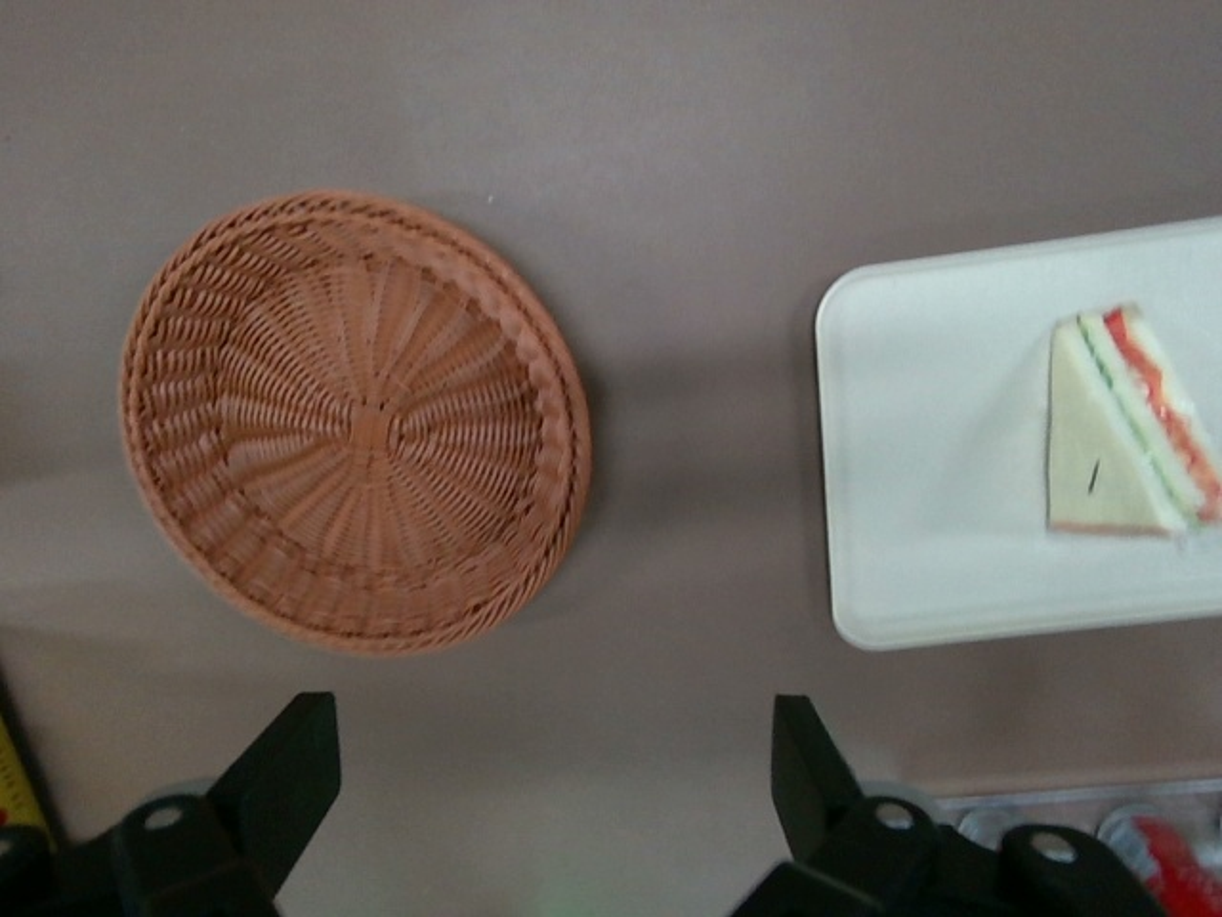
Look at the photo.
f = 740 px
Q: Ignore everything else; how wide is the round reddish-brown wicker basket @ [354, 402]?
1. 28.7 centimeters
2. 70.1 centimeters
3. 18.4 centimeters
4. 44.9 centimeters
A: 1
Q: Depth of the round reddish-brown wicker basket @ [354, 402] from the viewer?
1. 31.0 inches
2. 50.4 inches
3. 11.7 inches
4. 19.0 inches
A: 4
